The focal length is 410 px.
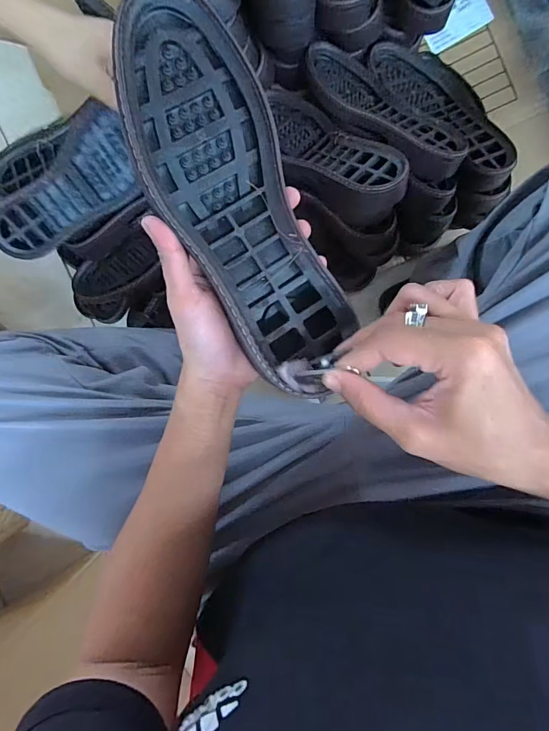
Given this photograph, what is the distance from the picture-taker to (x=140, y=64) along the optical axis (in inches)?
9.83

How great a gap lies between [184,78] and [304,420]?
27.1 centimetres

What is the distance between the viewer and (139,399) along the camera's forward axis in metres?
0.378

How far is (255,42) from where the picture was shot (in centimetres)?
54.5

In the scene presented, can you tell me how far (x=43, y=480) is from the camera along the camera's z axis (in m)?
0.362

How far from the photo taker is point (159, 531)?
0.282 meters

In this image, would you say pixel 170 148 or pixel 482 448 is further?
pixel 170 148

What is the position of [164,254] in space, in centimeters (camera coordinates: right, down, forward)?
(-6.8, -6.9, 25.4)

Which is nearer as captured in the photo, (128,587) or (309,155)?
(128,587)

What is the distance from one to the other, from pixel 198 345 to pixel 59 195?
37.5cm

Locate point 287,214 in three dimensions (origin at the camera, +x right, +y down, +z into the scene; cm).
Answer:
(0.8, -9.9, 26.7)

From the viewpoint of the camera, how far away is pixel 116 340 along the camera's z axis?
442 mm

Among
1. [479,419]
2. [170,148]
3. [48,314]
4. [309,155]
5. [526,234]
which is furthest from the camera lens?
[48,314]

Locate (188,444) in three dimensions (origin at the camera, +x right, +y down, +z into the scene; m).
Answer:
(-0.060, 0.055, 0.287)

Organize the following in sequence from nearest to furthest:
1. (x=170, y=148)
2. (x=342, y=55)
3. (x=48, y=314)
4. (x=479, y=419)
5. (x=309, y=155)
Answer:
(x=479, y=419), (x=170, y=148), (x=309, y=155), (x=342, y=55), (x=48, y=314)

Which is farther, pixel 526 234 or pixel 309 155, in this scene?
pixel 309 155

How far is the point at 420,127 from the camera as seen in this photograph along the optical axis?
1.684 ft

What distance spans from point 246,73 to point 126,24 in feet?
0.244

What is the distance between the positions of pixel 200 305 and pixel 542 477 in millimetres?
209

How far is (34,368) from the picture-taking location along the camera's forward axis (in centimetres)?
34.4

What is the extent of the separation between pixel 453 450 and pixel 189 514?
0.600 ft

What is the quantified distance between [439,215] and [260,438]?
0.402 metres

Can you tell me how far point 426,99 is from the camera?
1.879 ft
